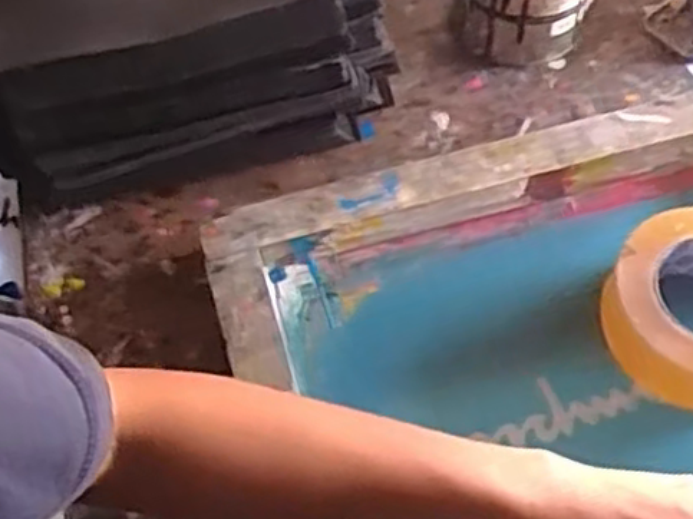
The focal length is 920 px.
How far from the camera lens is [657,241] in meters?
0.593

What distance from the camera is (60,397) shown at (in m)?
0.404

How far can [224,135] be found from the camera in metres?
0.634

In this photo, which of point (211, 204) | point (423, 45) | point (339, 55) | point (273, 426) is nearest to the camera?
point (273, 426)

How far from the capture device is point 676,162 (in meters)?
0.682

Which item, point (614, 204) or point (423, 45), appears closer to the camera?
point (614, 204)

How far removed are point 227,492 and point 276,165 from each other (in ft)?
1.002

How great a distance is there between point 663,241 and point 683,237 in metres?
0.019

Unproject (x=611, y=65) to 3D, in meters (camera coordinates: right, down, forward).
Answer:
(0.215, -0.158, 0.742)

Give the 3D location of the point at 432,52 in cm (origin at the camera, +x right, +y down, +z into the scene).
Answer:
(7.1, -17.2, 75.9)

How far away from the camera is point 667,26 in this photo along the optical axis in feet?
2.467

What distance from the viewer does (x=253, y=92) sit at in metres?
0.609

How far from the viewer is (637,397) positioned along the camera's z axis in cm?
59.5

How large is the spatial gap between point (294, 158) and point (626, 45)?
0.289 metres

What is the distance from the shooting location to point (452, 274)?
65.0 centimetres

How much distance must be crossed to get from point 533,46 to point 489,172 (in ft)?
0.484

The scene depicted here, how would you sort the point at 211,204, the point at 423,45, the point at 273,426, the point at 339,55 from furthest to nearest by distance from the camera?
the point at 423,45 → the point at 211,204 → the point at 339,55 → the point at 273,426

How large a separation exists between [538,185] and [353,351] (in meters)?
0.178

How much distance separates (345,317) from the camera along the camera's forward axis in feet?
2.055

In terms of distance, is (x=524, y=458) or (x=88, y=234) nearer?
(x=524, y=458)

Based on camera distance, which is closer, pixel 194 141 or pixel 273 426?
pixel 273 426

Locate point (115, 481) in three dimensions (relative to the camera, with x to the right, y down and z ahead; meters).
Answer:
(-0.112, 0.107, 0.448)

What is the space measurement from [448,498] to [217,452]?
11.8cm
